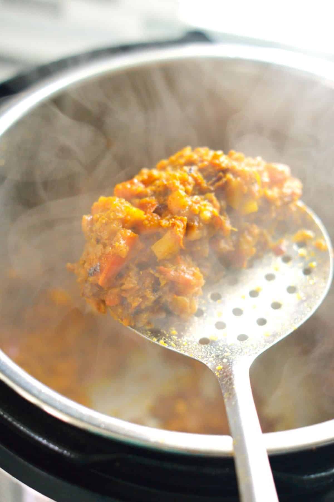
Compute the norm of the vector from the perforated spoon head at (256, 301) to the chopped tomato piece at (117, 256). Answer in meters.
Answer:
Roughly 0.062 m
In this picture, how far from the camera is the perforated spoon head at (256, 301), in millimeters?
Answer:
Roughly 275 mm
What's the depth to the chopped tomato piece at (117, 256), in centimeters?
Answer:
Roughly 24.8 cm
